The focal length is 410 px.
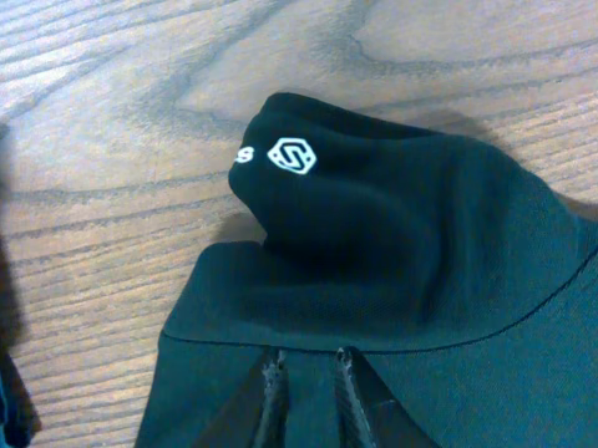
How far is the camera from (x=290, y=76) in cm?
19.0

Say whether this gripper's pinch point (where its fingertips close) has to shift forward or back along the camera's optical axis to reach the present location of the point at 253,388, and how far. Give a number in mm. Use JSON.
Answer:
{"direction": "back", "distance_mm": 25}

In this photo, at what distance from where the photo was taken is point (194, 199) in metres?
0.192

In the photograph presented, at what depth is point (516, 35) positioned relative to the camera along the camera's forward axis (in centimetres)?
17.2

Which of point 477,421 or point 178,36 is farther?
point 178,36

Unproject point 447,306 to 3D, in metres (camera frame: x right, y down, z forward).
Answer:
(0.056, 0.031, 0.149)

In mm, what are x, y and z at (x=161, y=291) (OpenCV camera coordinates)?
(-64, 32, 190)

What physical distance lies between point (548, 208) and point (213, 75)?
0.516ft

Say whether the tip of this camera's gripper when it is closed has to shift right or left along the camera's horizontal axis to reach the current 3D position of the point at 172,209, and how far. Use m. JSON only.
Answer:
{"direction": "left", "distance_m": 0.062}

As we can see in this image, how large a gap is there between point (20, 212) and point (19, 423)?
102mm

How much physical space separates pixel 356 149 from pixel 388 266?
0.049 metres

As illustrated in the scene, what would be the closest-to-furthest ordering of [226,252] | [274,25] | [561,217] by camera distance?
[561,217] → [226,252] → [274,25]

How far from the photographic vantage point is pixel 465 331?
150mm

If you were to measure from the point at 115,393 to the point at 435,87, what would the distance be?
0.201m

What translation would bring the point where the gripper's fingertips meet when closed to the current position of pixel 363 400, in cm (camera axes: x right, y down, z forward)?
(0.8, -0.5, -2.9)

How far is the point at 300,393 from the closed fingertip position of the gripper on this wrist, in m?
0.079

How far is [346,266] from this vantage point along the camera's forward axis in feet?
0.523

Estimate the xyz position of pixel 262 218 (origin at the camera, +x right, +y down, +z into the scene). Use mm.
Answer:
(-15, -2, 166)

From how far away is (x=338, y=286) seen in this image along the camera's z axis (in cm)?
15.8

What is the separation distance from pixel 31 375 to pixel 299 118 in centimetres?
17.8

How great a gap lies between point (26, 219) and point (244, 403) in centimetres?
19.7

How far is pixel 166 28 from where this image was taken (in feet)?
0.678

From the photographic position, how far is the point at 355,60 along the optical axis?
7.27 inches

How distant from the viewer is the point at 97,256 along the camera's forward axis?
19.9 cm

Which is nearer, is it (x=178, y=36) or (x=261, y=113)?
(x=261, y=113)

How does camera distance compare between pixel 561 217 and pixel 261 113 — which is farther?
pixel 261 113

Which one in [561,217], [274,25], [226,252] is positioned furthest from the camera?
[274,25]
